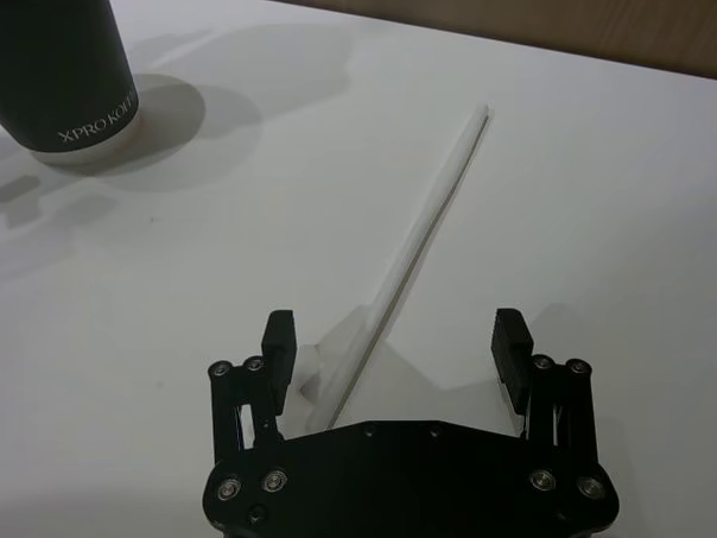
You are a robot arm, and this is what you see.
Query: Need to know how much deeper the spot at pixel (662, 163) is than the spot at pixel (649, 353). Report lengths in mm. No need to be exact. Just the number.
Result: 64
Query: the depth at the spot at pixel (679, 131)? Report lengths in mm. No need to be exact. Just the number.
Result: 274
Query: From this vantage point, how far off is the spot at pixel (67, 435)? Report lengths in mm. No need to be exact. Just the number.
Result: 173
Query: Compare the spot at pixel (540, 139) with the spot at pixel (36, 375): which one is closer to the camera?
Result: spot at pixel (36, 375)
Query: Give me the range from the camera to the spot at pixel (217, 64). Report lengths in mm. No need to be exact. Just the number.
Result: 309
